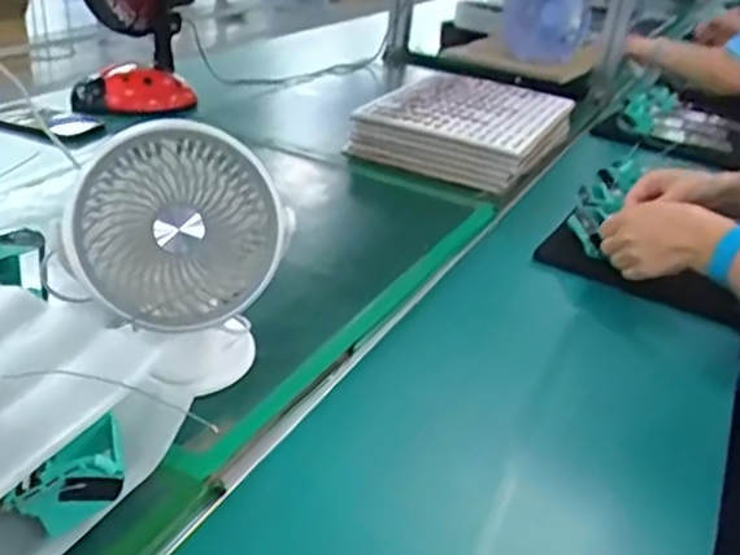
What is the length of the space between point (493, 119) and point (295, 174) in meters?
0.291

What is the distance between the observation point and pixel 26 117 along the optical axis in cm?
122.8

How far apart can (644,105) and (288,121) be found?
670mm

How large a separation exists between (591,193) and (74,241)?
68.6 cm

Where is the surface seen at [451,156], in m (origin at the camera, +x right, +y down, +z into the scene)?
(0.108, -0.161, 1.008)

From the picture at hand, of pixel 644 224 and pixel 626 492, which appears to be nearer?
pixel 644 224

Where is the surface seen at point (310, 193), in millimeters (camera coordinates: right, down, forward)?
(-80, -113, 1023)

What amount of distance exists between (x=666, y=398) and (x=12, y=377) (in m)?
0.671

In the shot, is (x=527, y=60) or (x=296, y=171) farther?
(x=527, y=60)

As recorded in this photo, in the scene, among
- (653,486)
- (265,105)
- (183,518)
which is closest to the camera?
(183,518)

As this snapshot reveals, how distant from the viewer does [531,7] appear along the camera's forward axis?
1458 millimetres

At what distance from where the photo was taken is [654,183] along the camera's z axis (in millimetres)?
825

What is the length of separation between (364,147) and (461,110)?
0.510 ft

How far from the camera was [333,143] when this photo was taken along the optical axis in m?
1.469

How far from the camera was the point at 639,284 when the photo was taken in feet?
2.695

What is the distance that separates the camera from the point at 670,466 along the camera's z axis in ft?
2.933

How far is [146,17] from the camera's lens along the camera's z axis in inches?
45.57

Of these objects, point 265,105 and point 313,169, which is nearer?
point 313,169

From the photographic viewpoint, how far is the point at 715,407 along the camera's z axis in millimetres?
785

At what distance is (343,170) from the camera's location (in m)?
1.062

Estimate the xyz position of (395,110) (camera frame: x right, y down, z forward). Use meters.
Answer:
(0.035, -0.231, 1.051)

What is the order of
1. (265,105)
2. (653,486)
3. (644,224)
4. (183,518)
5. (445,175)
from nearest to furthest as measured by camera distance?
(183,518) → (644,224) → (653,486) → (445,175) → (265,105)

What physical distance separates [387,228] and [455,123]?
0.612ft
